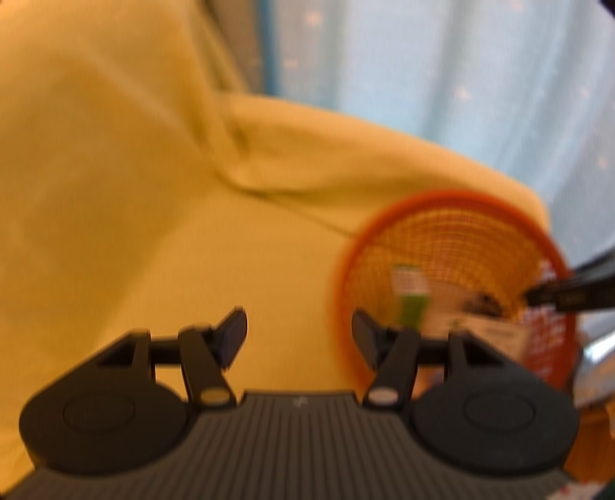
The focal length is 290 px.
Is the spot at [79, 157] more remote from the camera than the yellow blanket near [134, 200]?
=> no
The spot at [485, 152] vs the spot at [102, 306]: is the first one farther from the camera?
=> yes
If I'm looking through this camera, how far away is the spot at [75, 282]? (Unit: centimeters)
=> 27.3 centimetres
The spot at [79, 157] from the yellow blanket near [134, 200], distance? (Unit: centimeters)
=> 10.5 centimetres
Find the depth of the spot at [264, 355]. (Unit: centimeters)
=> 31.1 centimetres
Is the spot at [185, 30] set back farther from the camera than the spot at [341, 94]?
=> no
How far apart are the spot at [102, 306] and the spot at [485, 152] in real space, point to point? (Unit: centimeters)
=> 61.8 centimetres
